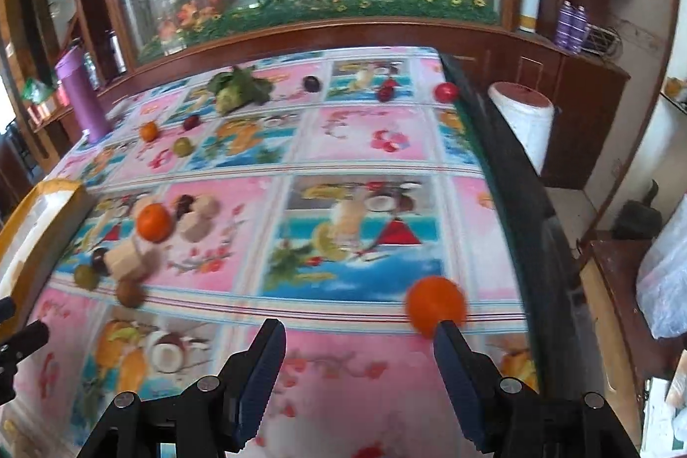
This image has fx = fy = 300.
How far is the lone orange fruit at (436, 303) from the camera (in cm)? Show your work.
True size ≈ 3.4 cm
Endpoints: (406, 317), (463, 292)
Size in pixels = sqrt((463 - 406)^2 + (317 - 292)^2) = 62 px
Depth = focal length * true size / size in pixels = 300 * 3.4 / 62 = 16.5 cm
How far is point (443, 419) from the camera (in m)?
0.137
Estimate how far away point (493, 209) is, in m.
0.232
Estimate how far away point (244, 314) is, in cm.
18.6
